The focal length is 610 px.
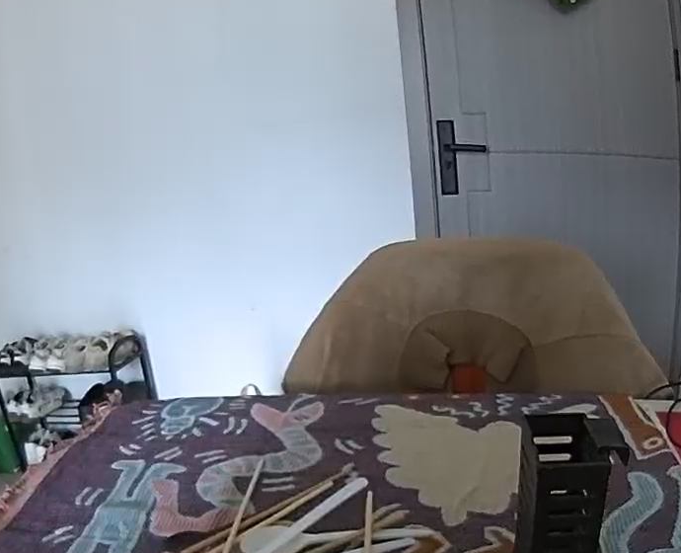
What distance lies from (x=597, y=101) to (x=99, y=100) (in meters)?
1.629

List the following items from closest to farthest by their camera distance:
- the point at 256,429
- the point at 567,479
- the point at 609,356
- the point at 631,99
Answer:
the point at 567,479, the point at 256,429, the point at 609,356, the point at 631,99

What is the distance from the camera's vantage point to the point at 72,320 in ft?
7.276

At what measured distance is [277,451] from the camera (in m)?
0.622

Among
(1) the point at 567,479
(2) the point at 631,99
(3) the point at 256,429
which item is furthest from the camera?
(2) the point at 631,99

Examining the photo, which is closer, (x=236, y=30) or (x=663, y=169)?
(x=663, y=169)

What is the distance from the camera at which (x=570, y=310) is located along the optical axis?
2.643 ft

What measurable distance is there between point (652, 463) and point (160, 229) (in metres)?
1.840

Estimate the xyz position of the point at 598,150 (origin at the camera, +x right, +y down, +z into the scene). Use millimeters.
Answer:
(770, -420, 1728)

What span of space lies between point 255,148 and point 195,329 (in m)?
0.669

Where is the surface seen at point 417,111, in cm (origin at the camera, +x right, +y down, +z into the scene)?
(22.9, -51.5, 181.4)

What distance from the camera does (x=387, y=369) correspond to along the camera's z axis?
90.8 centimetres

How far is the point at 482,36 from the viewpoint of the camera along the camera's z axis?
5.664 feet

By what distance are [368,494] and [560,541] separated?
0.228 metres

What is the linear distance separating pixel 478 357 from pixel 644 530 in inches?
18.70

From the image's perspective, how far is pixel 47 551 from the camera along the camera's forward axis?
464 millimetres

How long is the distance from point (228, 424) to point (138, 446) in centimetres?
11.2

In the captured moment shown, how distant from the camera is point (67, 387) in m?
2.216

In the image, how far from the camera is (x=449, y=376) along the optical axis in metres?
0.885

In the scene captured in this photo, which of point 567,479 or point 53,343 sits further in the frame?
point 53,343

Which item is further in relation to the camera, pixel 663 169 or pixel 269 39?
pixel 269 39

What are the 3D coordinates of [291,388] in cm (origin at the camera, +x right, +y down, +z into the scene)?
(-7.8, 17.7, 95.1)

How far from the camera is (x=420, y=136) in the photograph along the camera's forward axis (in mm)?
1829
